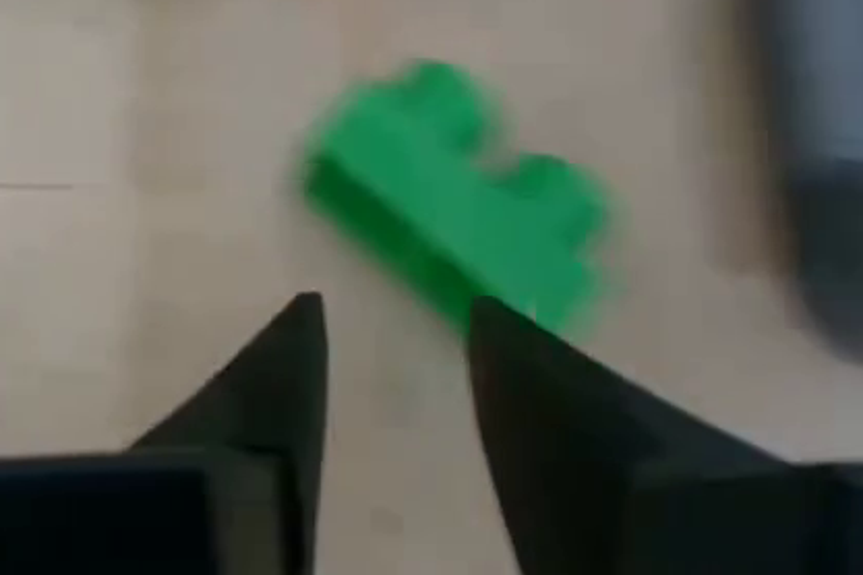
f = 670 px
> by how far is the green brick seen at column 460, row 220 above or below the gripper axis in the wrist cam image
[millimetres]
The green brick seen at column 460, row 220 is 9mm up.
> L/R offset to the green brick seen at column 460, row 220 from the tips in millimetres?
Probably 12mm right.
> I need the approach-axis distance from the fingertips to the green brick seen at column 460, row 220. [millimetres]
The green brick seen at column 460, row 220: 24mm.
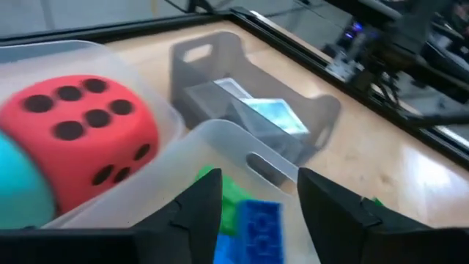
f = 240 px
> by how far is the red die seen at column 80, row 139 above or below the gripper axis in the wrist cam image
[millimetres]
The red die seen at column 80, row 139 is 3mm up.
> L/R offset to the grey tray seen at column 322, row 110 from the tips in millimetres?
Probably 106mm right.
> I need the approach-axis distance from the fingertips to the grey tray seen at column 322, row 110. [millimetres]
The grey tray seen at column 322, row 110: 219mm.
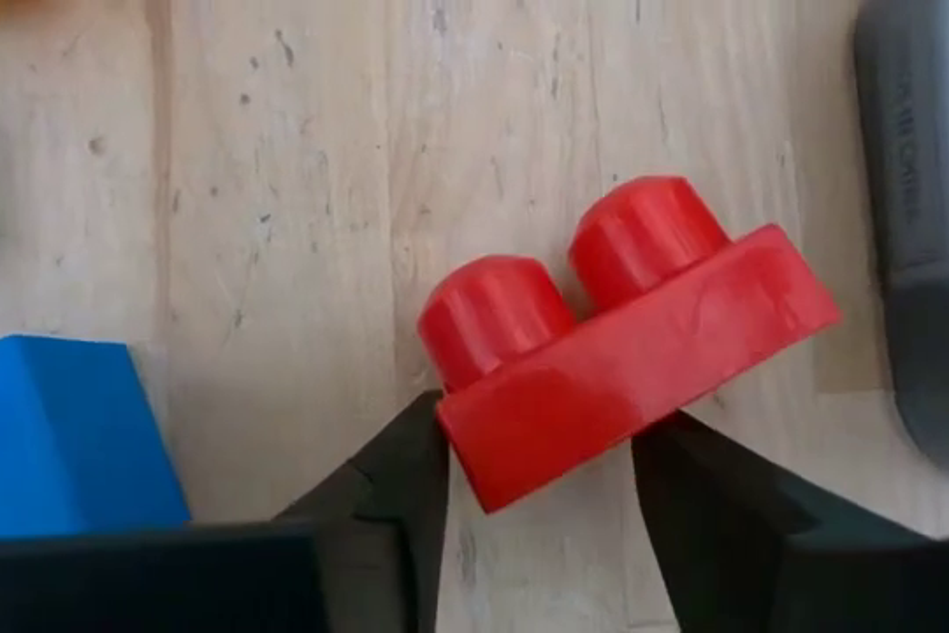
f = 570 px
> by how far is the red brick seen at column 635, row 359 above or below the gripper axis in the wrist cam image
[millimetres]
The red brick seen at column 635, row 359 is 22mm up.
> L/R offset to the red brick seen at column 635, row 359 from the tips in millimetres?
Probably 10mm right.
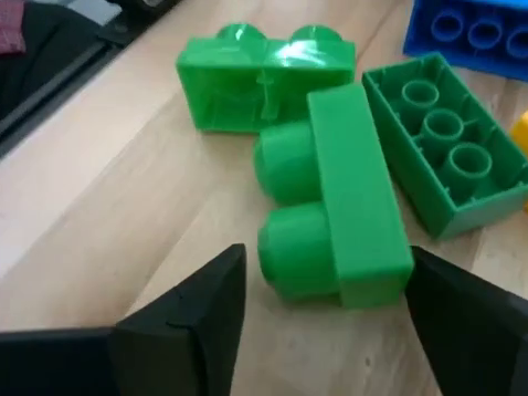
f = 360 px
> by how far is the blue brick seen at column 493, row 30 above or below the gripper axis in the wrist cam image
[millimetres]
The blue brick seen at column 493, row 30 is 70mm up.
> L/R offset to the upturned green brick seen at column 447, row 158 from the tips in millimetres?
Probably 37mm right.
